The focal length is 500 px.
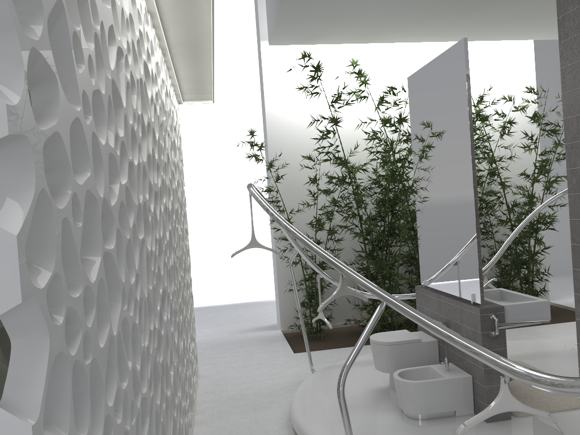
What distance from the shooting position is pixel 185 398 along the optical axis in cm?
371

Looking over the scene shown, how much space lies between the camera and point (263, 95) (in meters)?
7.63

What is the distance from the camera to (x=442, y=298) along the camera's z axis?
169 inches

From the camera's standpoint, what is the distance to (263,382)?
5.38 metres

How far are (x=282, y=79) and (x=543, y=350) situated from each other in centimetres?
504

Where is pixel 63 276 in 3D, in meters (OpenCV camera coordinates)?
(-0.45, 0.12, 1.00)

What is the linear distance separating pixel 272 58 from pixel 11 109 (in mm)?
7143

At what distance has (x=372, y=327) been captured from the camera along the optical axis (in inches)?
106

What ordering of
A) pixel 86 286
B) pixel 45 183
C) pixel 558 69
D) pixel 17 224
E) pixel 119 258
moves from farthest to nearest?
1. pixel 558 69
2. pixel 119 258
3. pixel 86 286
4. pixel 45 183
5. pixel 17 224

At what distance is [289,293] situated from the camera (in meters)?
7.64

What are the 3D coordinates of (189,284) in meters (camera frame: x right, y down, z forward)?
(-1.05, 0.70, 5.23)

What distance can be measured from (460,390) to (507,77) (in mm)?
6036

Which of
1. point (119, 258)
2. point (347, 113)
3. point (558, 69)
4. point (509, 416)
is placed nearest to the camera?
point (119, 258)

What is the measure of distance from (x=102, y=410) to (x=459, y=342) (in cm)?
154

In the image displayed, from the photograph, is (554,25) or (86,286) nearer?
(86,286)

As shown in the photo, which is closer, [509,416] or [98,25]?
[98,25]

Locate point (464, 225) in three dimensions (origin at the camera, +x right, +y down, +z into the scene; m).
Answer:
(1.36, 0.06, 3.90)

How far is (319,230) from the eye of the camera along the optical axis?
712 cm

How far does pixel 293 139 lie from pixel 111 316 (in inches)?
250

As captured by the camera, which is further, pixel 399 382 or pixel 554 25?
pixel 554 25

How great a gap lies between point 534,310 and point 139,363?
3.09 metres

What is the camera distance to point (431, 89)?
429 cm

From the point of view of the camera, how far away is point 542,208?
595 cm
